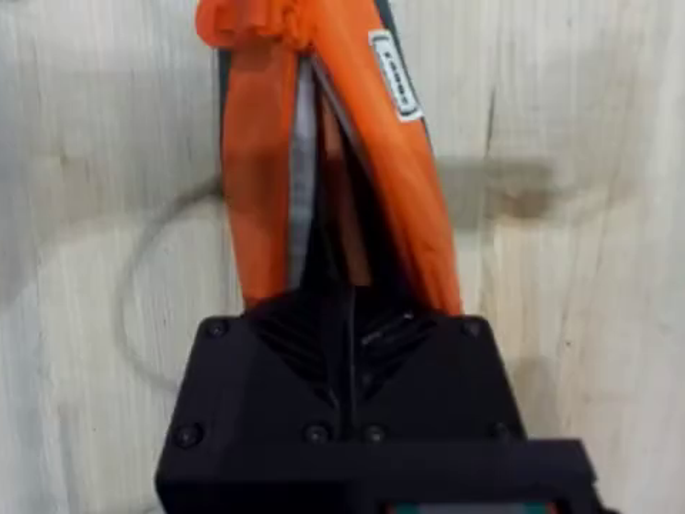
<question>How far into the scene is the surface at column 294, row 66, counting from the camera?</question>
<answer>7.0 inches</answer>
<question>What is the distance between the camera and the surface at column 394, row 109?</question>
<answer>7.0 inches</answer>
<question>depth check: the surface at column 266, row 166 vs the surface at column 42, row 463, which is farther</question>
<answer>The surface at column 42, row 463</answer>
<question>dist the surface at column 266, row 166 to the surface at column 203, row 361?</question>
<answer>3.0 inches</answer>
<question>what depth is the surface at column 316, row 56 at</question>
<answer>6.9 inches</answer>
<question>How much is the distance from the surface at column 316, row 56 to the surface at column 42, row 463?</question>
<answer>10.8 inches</answer>
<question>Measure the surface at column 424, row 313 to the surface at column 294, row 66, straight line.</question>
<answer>3.7 inches</answer>
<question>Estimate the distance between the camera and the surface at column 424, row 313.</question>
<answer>6.8 inches</answer>
